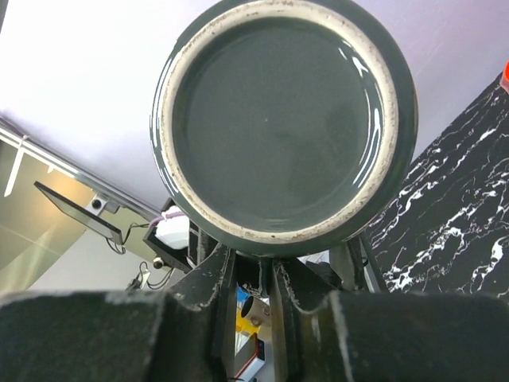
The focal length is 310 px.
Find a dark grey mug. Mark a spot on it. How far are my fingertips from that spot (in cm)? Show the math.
Where the fingertips would meet: pixel (253, 235), depth ≈ 14.9 cm
Dark grey mug: pixel (283, 126), depth ≈ 8.8 cm
Ahead = object depth − fingertip depth = 8.8 − 14.9 = -6.1 cm
Right of the fingertips ≈ 0.9 cm
Down from the fingertips ≈ -3.8 cm
Distance = √(ahead² + right² + down²) = √((-6.1)² + 0.9² + (-3.8)²) = 7.2 cm
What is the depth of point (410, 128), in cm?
8.5
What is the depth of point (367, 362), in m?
0.03
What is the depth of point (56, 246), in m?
2.42
